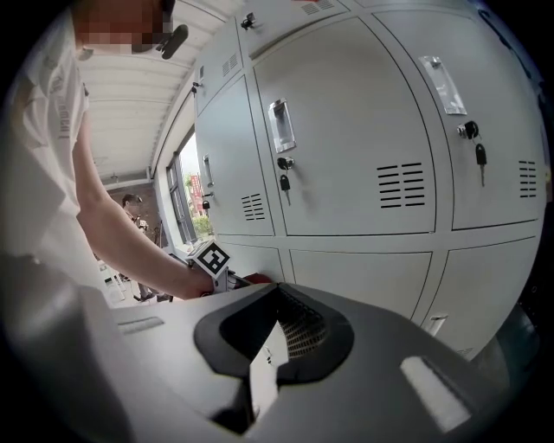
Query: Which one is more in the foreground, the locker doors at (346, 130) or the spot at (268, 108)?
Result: locker doors at (346, 130)
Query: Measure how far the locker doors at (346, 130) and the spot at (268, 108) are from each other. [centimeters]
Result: 16.2
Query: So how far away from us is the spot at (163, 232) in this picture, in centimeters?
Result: 322.4
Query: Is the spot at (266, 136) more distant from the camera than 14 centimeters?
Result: yes
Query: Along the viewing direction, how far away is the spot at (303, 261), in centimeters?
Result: 26.1
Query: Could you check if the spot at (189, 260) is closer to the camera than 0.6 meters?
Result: yes
